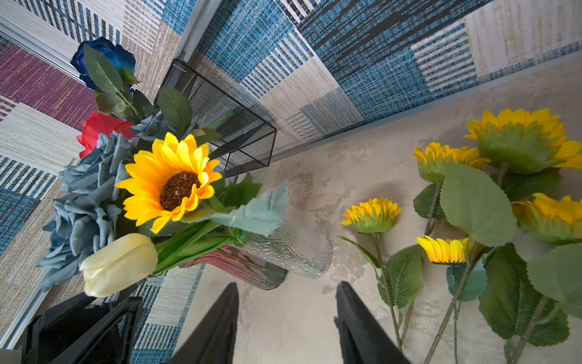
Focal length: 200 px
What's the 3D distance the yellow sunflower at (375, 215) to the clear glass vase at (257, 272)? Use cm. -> 26.7 centimeters
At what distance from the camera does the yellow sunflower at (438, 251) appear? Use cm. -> 24.3 centimeters
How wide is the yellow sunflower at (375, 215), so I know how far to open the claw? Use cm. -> 5.1 centimeters
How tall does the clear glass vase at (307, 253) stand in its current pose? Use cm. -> 16.5 centimeters
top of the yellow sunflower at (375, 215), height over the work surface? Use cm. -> 6.7 centimeters
